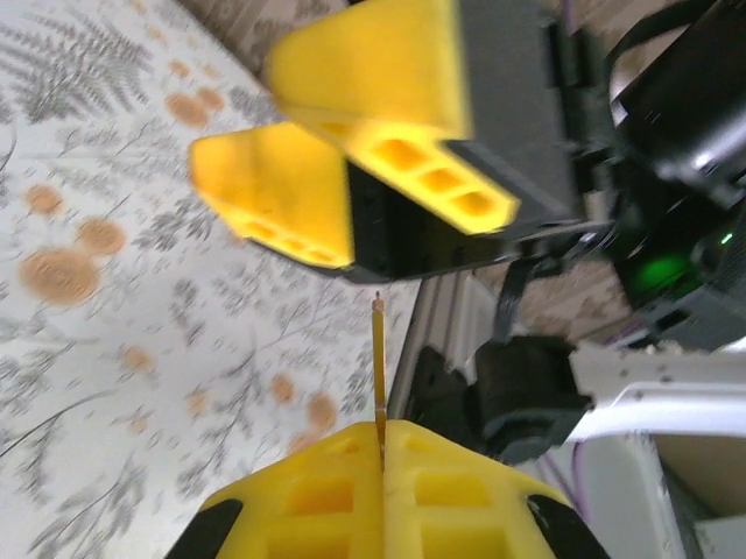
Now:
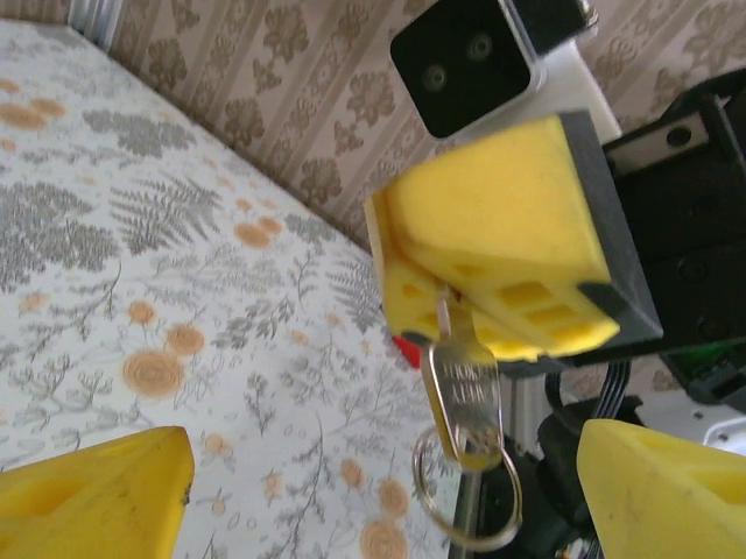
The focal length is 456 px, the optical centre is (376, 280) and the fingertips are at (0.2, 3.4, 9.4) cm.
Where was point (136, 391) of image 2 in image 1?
[39, 297]
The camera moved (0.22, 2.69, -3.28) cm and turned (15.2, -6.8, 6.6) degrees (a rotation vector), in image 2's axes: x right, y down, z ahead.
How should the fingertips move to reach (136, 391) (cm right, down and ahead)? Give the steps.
Match in image 1: (39, 297)
Lens distortion: small
Without the rotation = (39, 297) rotated by (-15.2, 6.8, -6.6) degrees = (112, 452)
Disparity in y = 452 − 391 = 61 px
Pixels from centre = 452 − 280 = 172 px
Depth = (focal length × move down − pixels from centre × move ahead) / disparity = (456 × 2.69 − 172 × (-3.28)) / 61 = (1226.64 − (-564.16)) / 61 = 1790.8 / 61 = 29.4 cm
Right of the camera ≈ -15.7 cm
Down from the camera ≈ 7.3 cm
Offset = (right, down, depth) − fingertips = (-15.7, 7.3, 29.4) − (0.2, 3.4, 9.4) = (-15.9, 3.9, 20.0) cm
Would closing now pinch that exact spot? no
